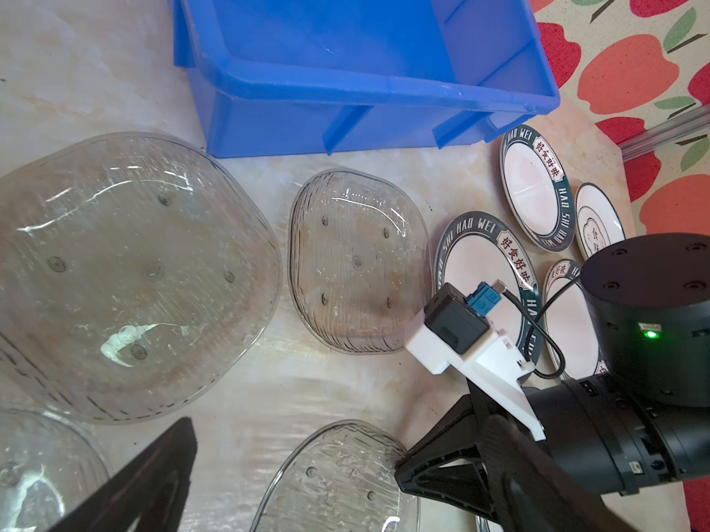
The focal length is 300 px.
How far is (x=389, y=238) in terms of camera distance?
291 millimetres

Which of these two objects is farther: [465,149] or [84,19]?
[465,149]

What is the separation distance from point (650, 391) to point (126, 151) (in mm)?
324

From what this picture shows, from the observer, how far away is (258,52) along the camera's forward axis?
0.806 ft

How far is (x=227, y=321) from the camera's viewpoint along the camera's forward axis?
7.85 inches

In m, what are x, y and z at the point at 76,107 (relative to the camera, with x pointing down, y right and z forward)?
(-0.092, -0.174, 0.174)

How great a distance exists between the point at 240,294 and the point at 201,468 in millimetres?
101

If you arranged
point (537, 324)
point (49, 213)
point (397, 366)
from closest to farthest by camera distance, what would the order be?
point (49, 213)
point (397, 366)
point (537, 324)

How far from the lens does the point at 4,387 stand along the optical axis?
139 millimetres

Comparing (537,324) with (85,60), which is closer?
(85,60)

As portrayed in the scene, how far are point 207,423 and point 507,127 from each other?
1.295 feet

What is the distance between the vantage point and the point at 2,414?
0.449 ft

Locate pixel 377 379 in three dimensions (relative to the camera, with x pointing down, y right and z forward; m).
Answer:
(0.090, 0.018, 0.254)

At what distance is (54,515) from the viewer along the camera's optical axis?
141 millimetres

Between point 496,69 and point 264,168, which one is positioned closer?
point 264,168

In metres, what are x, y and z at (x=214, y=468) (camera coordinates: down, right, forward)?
(0.117, -0.087, 0.181)

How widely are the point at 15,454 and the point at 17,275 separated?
0.271ft

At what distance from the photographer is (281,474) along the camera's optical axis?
0.20m

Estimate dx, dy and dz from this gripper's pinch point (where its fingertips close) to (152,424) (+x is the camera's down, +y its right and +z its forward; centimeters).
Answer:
(3.7, -11.2, 7.4)

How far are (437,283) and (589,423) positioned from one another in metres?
0.14

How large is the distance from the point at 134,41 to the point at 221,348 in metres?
0.21

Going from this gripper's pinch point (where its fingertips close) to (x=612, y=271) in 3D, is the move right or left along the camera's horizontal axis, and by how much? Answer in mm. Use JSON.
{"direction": "right", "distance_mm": 141}

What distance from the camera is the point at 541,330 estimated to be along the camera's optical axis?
35.9 centimetres

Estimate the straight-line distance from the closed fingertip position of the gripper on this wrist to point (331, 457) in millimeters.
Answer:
151

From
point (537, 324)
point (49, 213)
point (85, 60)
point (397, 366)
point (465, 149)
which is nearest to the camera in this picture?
point (49, 213)

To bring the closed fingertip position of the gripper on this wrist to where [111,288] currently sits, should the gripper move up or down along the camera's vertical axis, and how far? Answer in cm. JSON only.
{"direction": "up", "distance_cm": 3.7}

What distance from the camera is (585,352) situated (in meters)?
0.44
